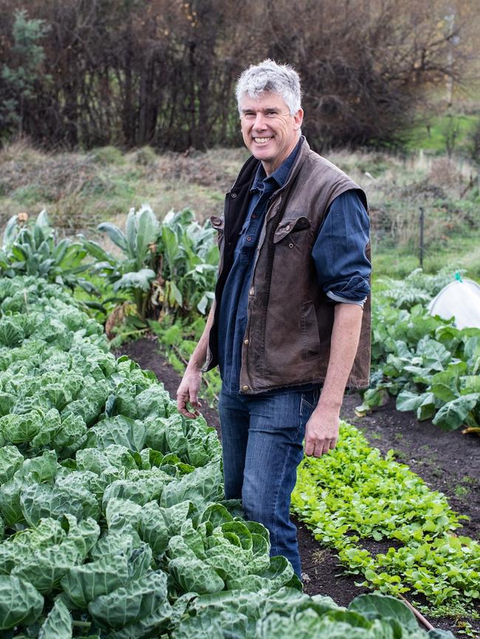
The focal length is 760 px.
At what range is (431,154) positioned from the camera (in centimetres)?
2262

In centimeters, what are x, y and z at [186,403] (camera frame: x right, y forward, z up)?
(-25, 353, -39)

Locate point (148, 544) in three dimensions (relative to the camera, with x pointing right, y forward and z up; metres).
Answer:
(-0.26, 2.17, -0.64)

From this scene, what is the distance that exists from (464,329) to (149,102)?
64.4 ft

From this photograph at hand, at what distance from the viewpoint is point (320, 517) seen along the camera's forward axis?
14.1 ft

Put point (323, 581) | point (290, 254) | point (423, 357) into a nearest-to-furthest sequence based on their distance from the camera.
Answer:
point (290, 254) → point (323, 581) → point (423, 357)

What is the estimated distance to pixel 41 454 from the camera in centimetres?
306

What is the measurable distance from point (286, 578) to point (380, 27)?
24423mm

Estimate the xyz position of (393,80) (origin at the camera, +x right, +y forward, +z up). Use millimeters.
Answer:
(4963, 24562, 7737)

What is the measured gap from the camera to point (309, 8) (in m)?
24.1

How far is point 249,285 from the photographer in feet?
9.53

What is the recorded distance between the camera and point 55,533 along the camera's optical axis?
2105mm

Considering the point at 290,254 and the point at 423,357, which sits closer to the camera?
the point at 290,254

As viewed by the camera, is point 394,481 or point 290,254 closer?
point 290,254

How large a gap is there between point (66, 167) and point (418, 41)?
13.4m

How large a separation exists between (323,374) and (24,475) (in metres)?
1.14

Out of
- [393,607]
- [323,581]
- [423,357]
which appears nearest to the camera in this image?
[393,607]

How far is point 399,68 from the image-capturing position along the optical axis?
24.5 meters

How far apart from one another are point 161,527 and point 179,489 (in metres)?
0.38

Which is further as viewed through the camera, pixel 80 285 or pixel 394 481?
pixel 80 285

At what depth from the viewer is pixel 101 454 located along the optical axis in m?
2.84

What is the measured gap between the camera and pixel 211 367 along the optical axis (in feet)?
11.0

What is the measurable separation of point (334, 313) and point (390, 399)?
399cm
